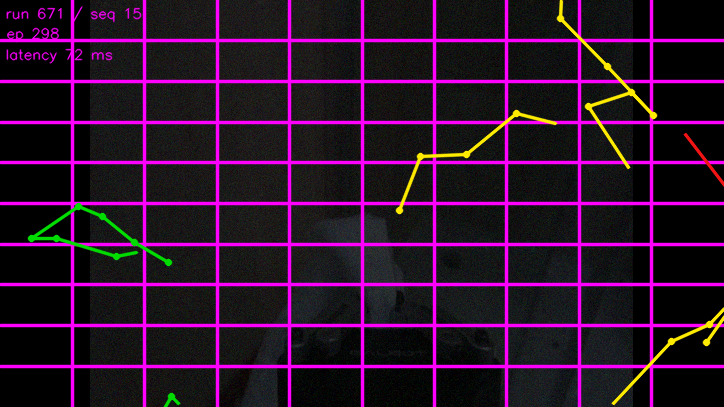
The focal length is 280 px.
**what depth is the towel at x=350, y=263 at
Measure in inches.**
It's about 6.4 inches away.

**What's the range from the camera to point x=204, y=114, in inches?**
About 11.2 inches from the camera.

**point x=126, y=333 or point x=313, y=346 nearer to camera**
Point x=313, y=346 is in front.

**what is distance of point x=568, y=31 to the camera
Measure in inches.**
Approximately 12.6 inches.

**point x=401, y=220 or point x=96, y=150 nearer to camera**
Looks like point x=96, y=150.

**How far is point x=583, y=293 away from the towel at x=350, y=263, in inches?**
It comes to 15.4 inches.

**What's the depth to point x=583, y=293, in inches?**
15.2 inches.

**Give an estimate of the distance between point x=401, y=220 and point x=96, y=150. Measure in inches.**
About 15.2 inches, straight-line.

